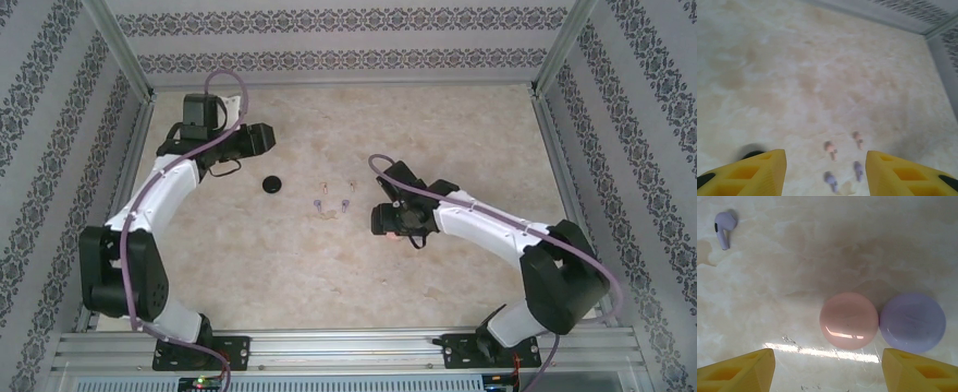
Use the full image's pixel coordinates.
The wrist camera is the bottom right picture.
Along the approach direction, how far is the purple disc near (912, 322) past the fingertips? -> The axial distance from the jaws to the purple disc near (912, 322) is 3.0 centimeters.
Please check if the fingers are aligned to the pink disc near (849, 320) within 4 centimeters. -> Yes
Tell me the along-axis distance from the gripper's tips to the pink disc near (849, 320). -> The approach depth from the fingertips to the pink disc near (849, 320) is about 3.7 centimeters.
From the wrist cam's point of view, where is the purple disc near (912, 322) relative to the gripper's aim, horizontally and vertically? -> For the TCP to aim directly at the purple disc near (912, 322), the required in-plane correction is 6.4 centimeters to the right and 0.2 centimeters up.
